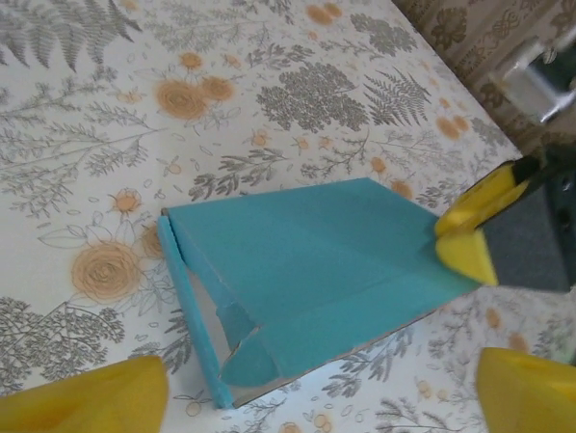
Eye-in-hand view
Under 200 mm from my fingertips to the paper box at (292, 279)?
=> Yes
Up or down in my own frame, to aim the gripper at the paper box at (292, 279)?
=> Down
